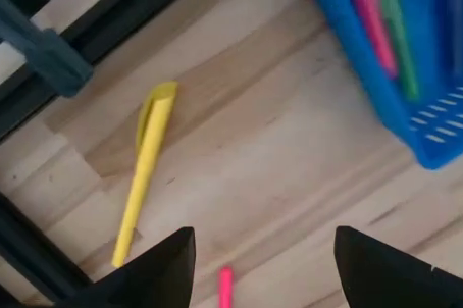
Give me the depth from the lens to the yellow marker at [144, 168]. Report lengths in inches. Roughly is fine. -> 9
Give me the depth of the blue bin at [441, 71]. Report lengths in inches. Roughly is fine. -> 9
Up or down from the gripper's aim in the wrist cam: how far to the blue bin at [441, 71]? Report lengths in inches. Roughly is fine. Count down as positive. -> -2
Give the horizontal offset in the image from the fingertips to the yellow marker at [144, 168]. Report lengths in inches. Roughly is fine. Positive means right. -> -3
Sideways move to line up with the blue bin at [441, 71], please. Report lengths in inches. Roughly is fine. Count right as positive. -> 5
